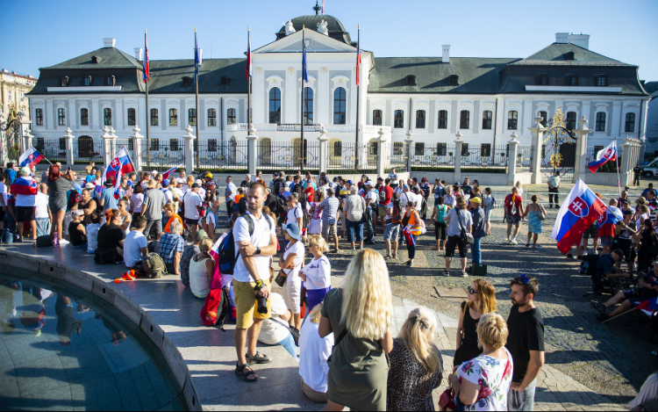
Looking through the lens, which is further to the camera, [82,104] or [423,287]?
[82,104]

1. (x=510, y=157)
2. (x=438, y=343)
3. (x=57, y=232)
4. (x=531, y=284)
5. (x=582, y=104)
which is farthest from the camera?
(x=582, y=104)

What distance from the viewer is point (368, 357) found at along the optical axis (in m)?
3.25

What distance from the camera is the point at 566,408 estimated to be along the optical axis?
464cm

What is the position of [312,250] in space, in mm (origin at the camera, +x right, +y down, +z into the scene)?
(-193, 531, 5410)

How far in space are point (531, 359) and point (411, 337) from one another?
1165mm

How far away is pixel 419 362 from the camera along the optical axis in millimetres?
3594

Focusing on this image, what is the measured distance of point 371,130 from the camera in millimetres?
37344

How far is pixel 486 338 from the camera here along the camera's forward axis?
3.47 metres

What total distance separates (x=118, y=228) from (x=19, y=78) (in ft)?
238

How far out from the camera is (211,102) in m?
43.3

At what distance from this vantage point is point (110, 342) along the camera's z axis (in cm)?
617

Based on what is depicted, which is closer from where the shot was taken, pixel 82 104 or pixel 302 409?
pixel 302 409

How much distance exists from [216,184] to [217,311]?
916 centimetres

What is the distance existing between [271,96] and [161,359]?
36.6 m

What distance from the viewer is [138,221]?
8.37 m

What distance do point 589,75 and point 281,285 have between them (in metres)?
43.9

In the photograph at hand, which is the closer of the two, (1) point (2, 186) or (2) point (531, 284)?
(2) point (531, 284)

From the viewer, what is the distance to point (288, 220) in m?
10.3

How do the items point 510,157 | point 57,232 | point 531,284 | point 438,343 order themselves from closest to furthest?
point 531,284 < point 438,343 < point 57,232 < point 510,157

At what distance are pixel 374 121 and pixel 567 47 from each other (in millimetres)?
19494

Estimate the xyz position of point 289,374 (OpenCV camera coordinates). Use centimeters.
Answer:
(-41, 177, 479)

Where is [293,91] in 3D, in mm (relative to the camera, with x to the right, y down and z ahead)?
(-3075, -9872, 39438)
